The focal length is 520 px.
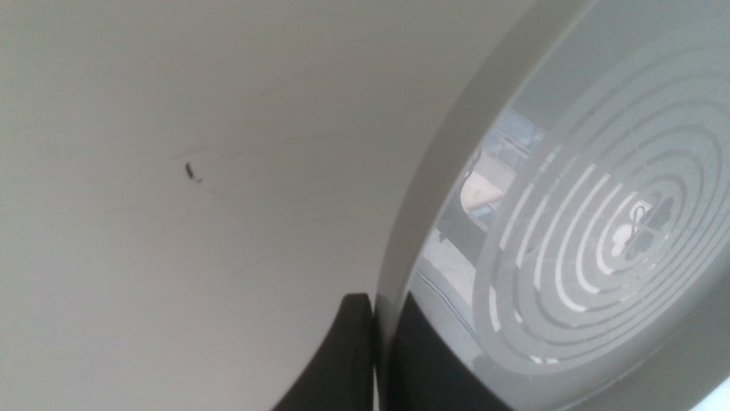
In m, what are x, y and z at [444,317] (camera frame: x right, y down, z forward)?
(0.021, 0.029, 0.134)

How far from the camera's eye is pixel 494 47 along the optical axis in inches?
7.03

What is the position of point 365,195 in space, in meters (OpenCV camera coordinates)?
(0.000, -0.004, 0.186)

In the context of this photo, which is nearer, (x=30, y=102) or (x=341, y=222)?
(x=30, y=102)

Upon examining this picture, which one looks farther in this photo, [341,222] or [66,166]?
[341,222]

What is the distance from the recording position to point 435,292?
0.427 feet

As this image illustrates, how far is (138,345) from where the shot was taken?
18.6 cm

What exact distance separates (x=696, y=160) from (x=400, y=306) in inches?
3.77

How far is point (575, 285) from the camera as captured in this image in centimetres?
14.6

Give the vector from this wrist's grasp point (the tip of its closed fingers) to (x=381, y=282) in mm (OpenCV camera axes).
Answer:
(0, -11, 16)

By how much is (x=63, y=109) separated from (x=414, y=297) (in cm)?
11.8

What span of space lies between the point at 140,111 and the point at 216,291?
0.067 meters

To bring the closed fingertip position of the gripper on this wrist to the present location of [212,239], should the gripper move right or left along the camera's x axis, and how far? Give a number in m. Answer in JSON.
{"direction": "left", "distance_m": 0.056}

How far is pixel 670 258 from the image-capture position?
0.516ft

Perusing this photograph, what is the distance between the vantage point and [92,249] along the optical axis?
0.171m

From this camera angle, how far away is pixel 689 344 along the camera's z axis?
182mm

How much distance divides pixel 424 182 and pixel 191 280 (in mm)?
90

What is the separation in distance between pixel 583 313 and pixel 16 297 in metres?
0.179

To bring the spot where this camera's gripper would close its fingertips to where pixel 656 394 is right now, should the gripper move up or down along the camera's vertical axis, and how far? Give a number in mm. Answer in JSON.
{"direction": "down", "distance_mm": 36}

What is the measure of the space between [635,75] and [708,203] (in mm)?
54

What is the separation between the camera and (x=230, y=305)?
18.8 centimetres

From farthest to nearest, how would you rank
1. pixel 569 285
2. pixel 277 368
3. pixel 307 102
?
pixel 277 368
pixel 307 102
pixel 569 285

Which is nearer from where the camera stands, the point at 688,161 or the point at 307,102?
the point at 688,161

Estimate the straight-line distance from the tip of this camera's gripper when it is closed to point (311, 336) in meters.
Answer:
0.087

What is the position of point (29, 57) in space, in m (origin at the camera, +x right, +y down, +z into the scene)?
(-0.096, -0.042, 0.148)

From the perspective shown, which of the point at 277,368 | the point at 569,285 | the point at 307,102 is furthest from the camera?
the point at 277,368

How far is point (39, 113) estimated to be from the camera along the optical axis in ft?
0.505
